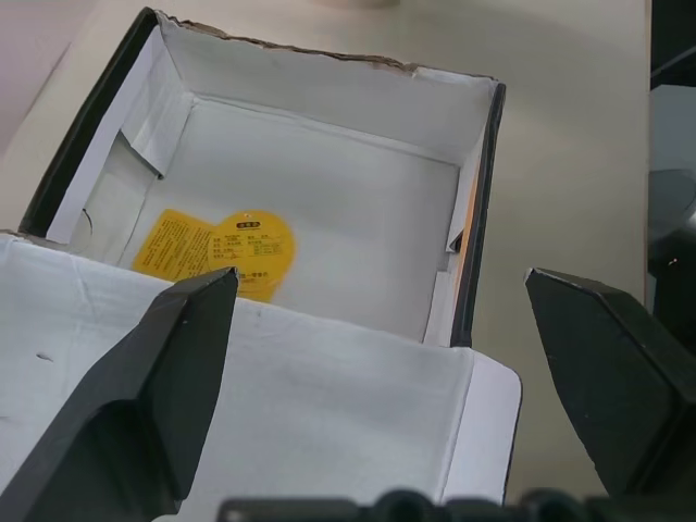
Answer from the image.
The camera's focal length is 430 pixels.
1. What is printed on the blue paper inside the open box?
The paper is yellow, with dark printed text.
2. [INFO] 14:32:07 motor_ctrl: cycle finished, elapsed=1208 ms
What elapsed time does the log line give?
1208 ms
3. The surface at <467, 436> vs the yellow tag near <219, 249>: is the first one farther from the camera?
nope
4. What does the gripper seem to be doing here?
Possibly handling an open cardboard box
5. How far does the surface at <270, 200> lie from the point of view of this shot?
The surface at <270, 200> sits about 24 centimeters away.
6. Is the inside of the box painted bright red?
No, the inside of the box is white.
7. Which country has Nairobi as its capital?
Kenya
